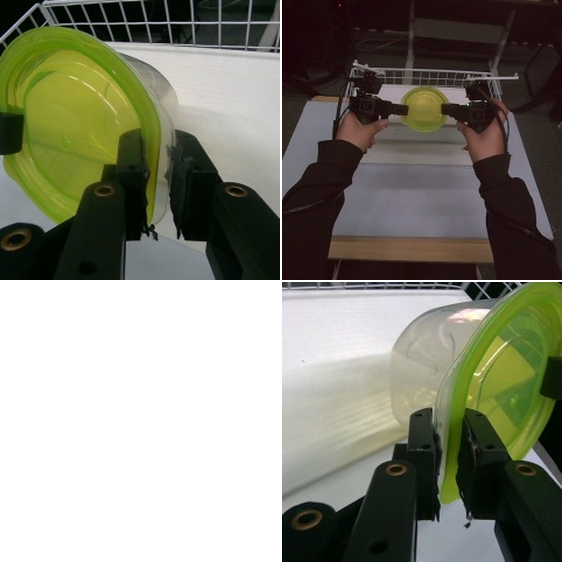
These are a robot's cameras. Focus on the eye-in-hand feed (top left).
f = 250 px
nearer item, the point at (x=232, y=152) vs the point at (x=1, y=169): The point at (x=232, y=152).
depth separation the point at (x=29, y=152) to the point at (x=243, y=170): 217 mm.
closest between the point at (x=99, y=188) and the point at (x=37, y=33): The point at (x=99, y=188).
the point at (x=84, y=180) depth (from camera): 133 mm.
